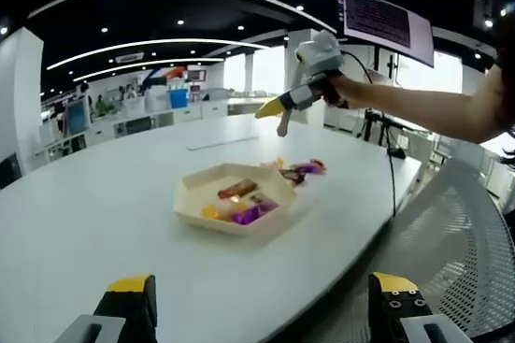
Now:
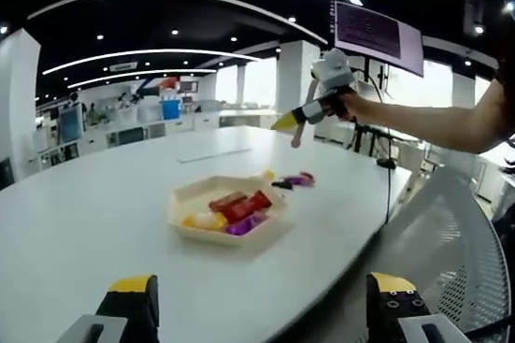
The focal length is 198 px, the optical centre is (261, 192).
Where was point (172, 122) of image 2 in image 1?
[180, 111]
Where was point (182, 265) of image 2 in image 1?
[188, 255]
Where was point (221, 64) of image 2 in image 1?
[228, 53]
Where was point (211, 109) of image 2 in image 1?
[219, 98]
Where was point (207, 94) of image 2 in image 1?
[215, 83]
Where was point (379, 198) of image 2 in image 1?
[389, 188]
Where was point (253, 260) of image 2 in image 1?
[260, 249]
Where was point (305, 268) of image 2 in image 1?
[313, 259]
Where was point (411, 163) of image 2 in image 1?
[421, 153]
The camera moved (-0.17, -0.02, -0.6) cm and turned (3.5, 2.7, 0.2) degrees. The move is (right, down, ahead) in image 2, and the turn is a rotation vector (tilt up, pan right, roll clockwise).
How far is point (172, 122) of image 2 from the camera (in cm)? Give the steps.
In image 1: (180, 111)
Lens distortion: too large to triangulate
Depth ≈ 221.1 cm
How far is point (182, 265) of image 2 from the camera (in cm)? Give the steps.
In image 1: (188, 255)
Lens distortion: too large to triangulate
Depth ≈ 23.4 cm
